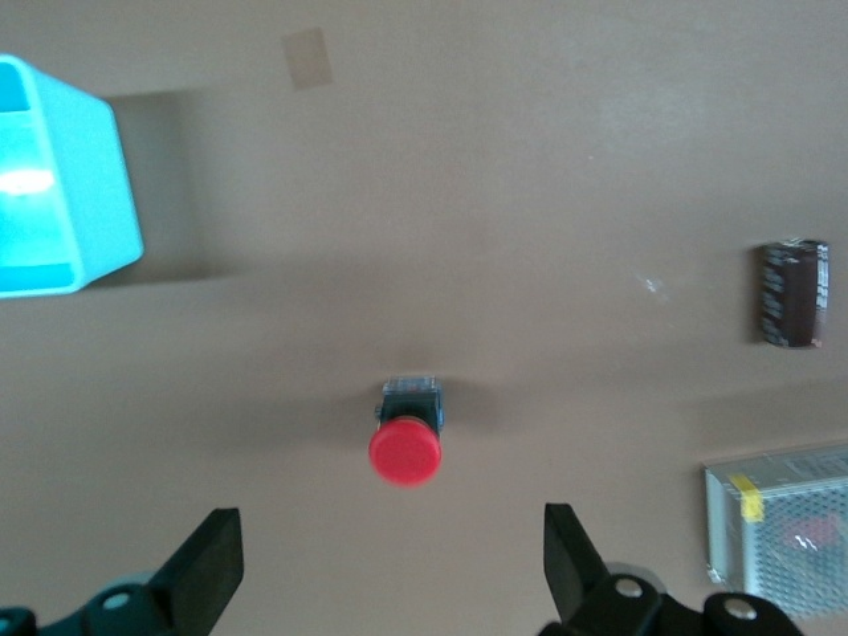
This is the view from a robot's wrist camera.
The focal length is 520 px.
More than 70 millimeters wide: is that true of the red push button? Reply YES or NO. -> NO.
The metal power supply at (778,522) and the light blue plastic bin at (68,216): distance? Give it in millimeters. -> 443 millimeters.
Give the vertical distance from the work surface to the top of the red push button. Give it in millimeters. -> 74 millimeters.
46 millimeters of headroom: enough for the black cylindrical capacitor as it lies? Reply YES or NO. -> YES.
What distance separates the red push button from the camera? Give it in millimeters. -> 270 millimeters.
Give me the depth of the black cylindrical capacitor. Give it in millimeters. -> 299 millimeters.
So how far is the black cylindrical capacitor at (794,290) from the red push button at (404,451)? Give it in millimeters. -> 245 millimeters.
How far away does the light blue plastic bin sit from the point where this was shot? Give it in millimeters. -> 249 millimeters.
